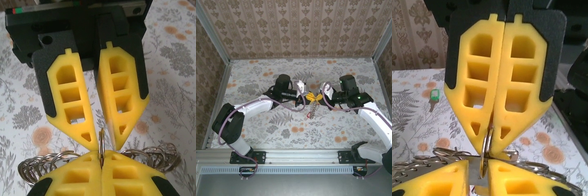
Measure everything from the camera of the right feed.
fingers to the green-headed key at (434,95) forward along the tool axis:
0.37 meters
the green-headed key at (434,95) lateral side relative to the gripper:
left
